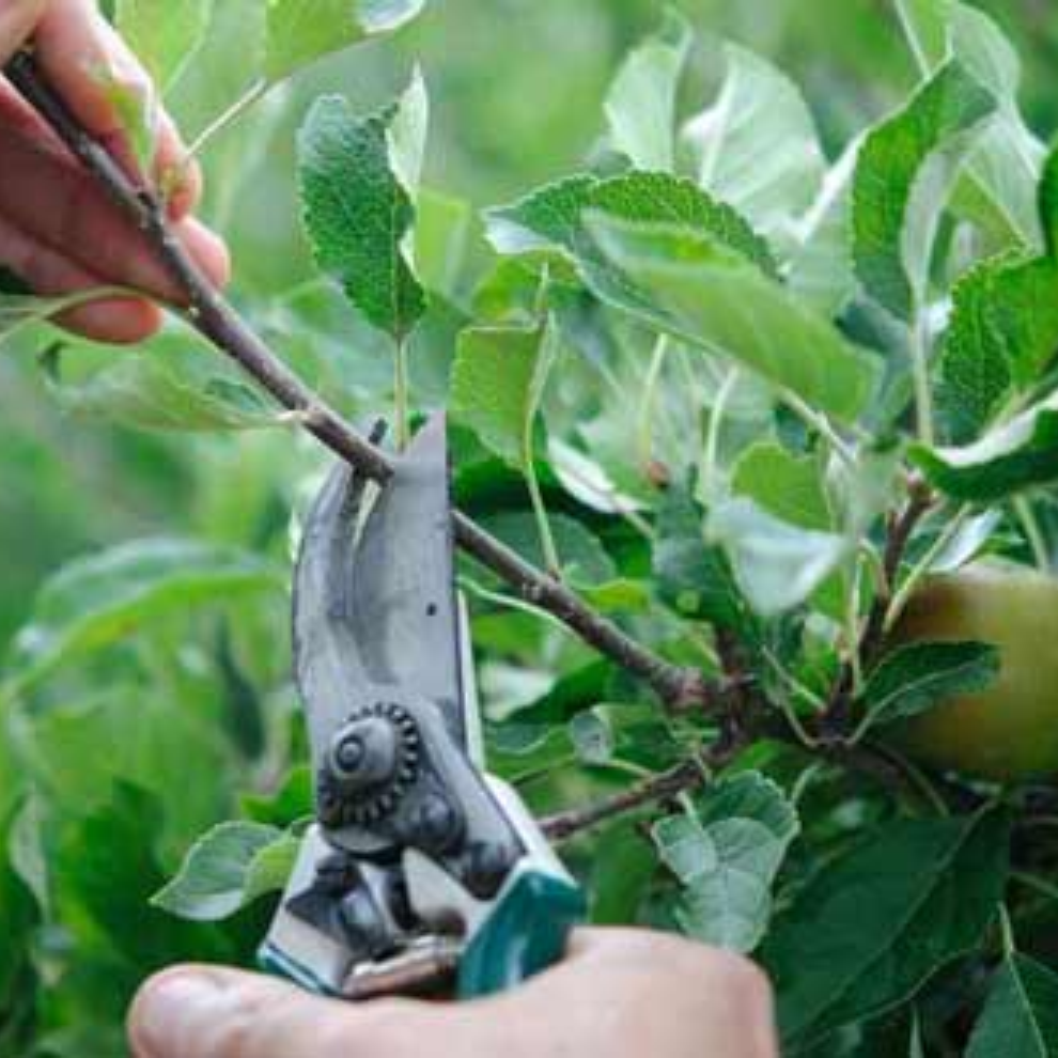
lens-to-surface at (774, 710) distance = 85.8 centimeters
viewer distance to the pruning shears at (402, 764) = 79.8 centimeters
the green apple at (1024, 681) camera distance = 86.0 centimeters
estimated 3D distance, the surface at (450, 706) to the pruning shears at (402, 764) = 1.7 centimeters
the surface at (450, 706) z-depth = 80.5 centimeters
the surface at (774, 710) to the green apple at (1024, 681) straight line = 5.7 centimeters
